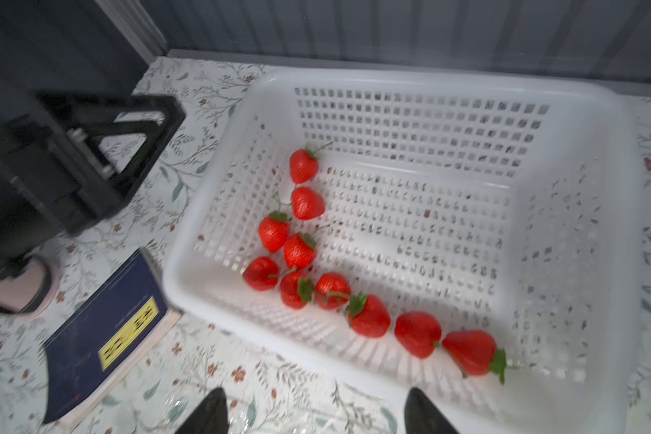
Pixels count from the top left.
Q1. If I want the fingers aimed exactly at the white basket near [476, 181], how do I shift them without going forward, in centimetres?
A1. Right by 17.8 cm, then up by 0.6 cm

Q2. The distance from the gripper fingertips to the strawberry near [418, 329] is what, in centimetres?
A2. Approximately 18.8 cm

Q3. what is distance of the white basket to the camera
In centimetres, please.
A3. Approximately 32.1 cm

